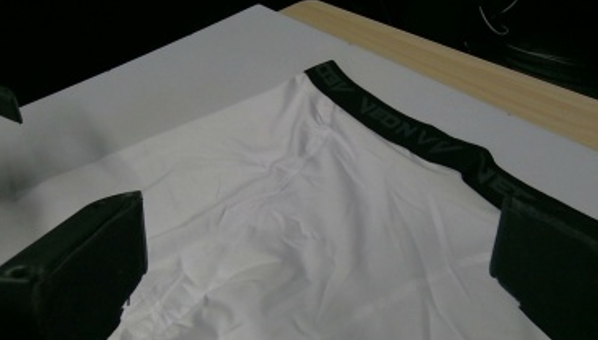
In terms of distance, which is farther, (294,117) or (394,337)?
(294,117)

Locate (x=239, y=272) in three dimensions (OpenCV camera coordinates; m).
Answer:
(-0.040, 0.069, 0.235)

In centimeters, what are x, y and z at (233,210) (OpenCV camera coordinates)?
(-5.1, 3.2, 27.2)

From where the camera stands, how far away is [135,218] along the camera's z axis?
0.079 meters

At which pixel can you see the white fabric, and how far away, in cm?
(329, 257), 23.5 cm

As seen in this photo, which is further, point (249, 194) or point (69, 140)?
point (69, 140)

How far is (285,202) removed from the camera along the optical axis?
27.2 centimetres

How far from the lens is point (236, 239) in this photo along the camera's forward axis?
25.3 centimetres

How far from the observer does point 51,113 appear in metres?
0.410

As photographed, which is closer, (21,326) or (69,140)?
(21,326)

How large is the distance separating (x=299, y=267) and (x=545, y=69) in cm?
164.4

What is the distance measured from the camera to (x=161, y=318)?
21.4cm

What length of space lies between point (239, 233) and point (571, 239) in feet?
0.698

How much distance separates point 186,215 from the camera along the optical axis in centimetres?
27.5

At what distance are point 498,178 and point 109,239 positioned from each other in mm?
266

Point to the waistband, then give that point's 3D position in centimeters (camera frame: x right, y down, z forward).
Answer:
(426,152), at (10.1, -1.4, 28.7)

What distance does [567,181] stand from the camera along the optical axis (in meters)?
0.262

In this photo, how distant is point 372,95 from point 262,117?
111mm

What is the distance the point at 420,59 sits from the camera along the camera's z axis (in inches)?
17.25
